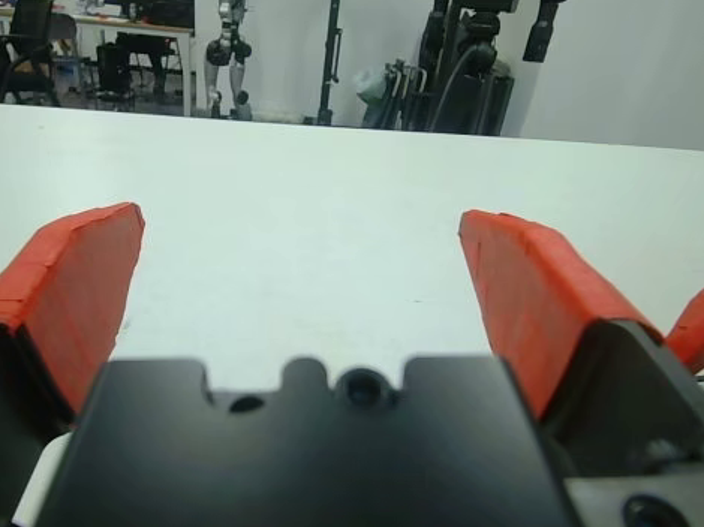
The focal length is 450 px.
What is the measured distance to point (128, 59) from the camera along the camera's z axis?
313.3cm

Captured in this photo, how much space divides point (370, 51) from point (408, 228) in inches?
121.02

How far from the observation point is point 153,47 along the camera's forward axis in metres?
3.129

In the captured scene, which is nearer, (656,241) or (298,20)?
(656,241)

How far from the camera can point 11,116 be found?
0.442 meters

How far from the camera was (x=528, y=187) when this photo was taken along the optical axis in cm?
45.2

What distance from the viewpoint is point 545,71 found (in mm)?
2365

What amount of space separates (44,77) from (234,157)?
265.9cm

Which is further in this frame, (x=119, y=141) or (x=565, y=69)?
(x=565, y=69)

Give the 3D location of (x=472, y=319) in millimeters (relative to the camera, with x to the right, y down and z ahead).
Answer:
(63, 30, 245)

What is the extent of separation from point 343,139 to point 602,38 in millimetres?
2372

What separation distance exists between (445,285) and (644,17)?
267.5 cm

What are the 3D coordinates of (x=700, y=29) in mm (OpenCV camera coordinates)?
(1668, -1126, 2288)

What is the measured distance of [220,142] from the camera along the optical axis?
0.445 metres

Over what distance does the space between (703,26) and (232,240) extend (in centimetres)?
288.9

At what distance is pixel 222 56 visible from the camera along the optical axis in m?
2.714

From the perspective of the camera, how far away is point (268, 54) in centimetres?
304.2

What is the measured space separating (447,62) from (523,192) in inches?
66.49

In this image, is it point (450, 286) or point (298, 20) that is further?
point (298, 20)

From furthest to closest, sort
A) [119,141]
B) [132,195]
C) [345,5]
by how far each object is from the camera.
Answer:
1. [345,5]
2. [119,141]
3. [132,195]

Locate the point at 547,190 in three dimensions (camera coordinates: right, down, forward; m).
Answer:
(0.185, -0.069, 0.450)

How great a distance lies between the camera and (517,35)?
2.050 m

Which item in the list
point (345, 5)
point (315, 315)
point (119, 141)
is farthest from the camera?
point (345, 5)
